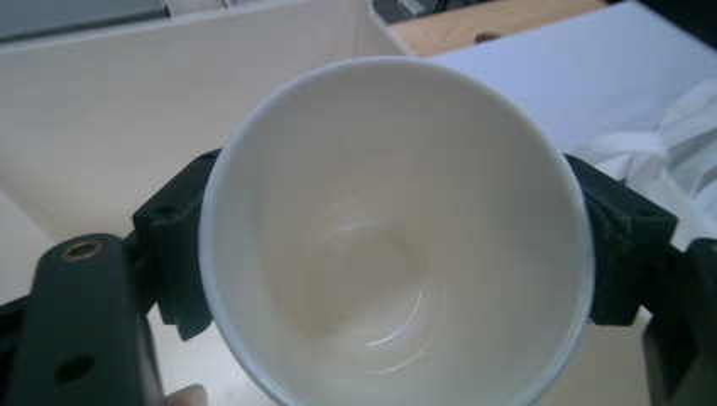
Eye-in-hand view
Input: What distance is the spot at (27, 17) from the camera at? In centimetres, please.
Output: About 122.7cm
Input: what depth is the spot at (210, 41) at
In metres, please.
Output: About 0.201m
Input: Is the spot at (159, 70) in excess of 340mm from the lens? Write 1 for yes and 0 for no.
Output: 0
